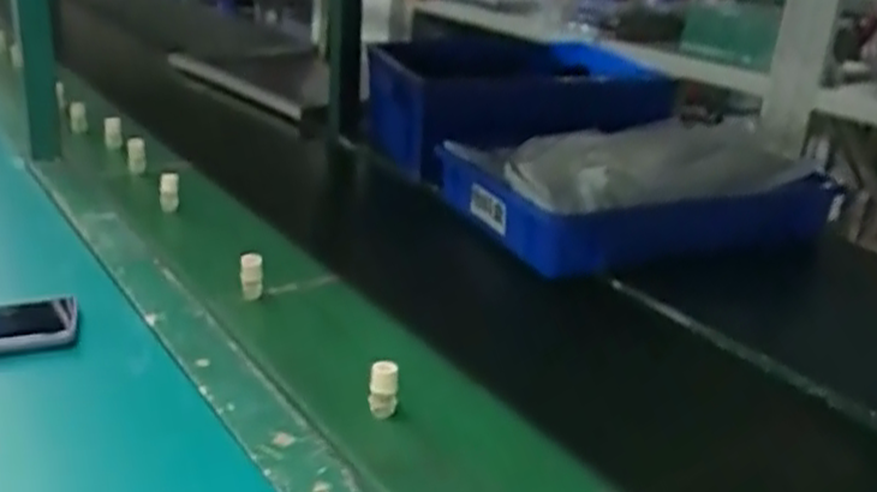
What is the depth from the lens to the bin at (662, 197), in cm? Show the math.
Edge pixels: (464, 212), (828, 177)
True size across the line of sight ~ 43.6 cm
Size in the image = sqrt((828 - 464)**2 + (212 - 177)**2) = 366 px
Focal length ~ 860 px
Distance = focal length * true size / size in the image = 860 * 43.6 / 366 = 102.4 cm
